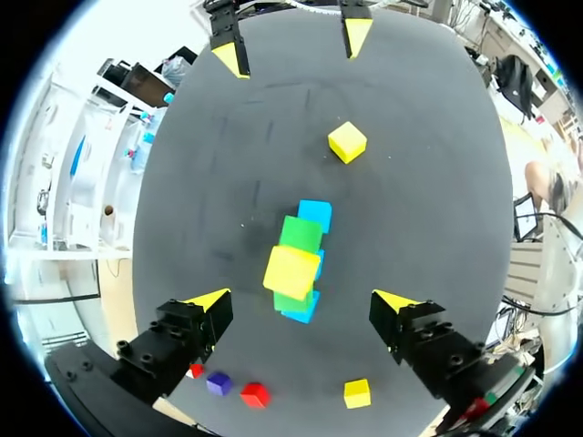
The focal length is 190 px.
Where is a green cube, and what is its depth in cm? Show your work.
Pixel: (301, 234)
Edges: (282, 229), (321, 239)
Size in pixels = √((321 - 282)² + (239 - 229)²) = 40 px
Physical size ≈ 3.3 cm
Depth = focal length × physical size / size in pixels = 190 × 3.3 / 40 = 15.7 cm
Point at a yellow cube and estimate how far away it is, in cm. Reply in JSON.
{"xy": [347, 140], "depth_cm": 18.4}
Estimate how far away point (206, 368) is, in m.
0.234
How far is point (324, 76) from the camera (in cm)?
22.9
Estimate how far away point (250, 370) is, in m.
0.218
